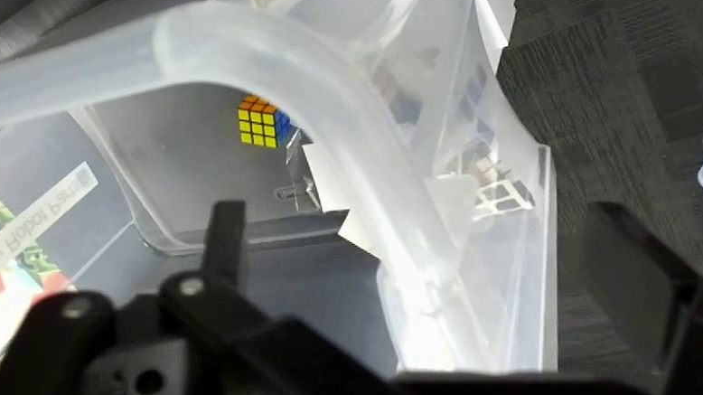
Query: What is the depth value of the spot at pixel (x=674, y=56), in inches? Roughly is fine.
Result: Maybe 53 in.
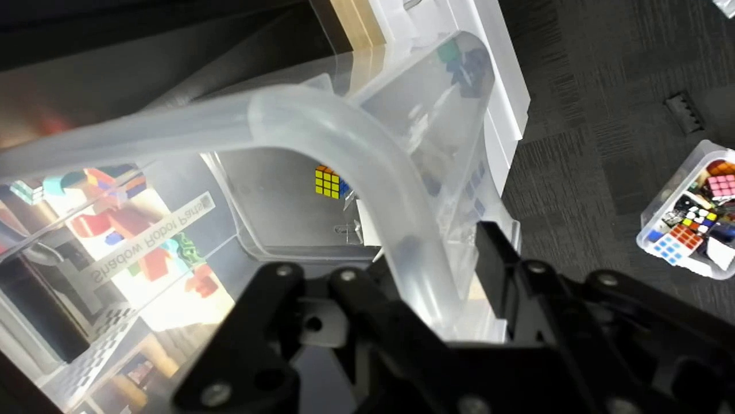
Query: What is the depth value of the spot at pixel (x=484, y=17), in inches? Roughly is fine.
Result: Maybe 35 in.
